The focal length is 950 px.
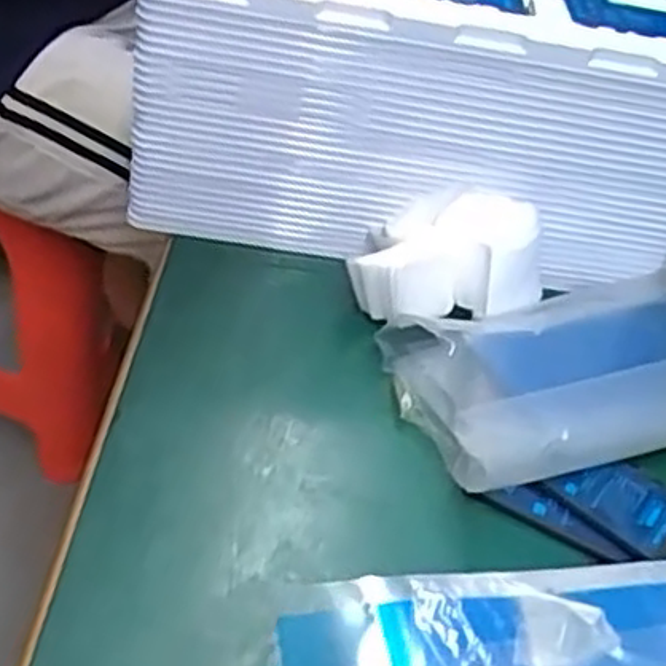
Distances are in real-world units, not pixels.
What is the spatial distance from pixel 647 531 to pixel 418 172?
0.705 ft

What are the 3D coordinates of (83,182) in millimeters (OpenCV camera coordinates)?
(-222, -134, 850)

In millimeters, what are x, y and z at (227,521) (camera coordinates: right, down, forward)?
(-46, 82, 429)

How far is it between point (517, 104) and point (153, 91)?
187mm

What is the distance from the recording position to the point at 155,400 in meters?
0.478

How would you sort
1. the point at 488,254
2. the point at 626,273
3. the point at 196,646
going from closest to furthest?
the point at 196,646, the point at 488,254, the point at 626,273

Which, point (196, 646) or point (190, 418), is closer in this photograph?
point (196, 646)

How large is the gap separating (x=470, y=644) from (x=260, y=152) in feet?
0.895

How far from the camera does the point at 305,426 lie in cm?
47.9

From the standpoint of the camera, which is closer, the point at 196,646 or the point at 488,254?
the point at 196,646

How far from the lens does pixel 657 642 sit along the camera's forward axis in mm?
385

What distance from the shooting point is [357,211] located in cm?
52.9

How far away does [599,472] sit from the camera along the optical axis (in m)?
0.462

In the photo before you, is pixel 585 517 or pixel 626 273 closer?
pixel 585 517

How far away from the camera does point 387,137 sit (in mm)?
497

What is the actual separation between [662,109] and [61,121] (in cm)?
53.5

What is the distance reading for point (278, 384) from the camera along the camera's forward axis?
49.7 centimetres

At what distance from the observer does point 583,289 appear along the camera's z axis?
1.837 feet

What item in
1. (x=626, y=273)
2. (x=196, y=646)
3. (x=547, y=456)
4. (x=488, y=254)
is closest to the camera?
(x=196, y=646)

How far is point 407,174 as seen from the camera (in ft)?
1.680

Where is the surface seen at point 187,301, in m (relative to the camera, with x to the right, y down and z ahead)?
(-0.079, -0.017, 0.519)

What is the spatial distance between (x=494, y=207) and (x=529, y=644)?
23.0 cm

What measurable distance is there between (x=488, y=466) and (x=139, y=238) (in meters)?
0.526
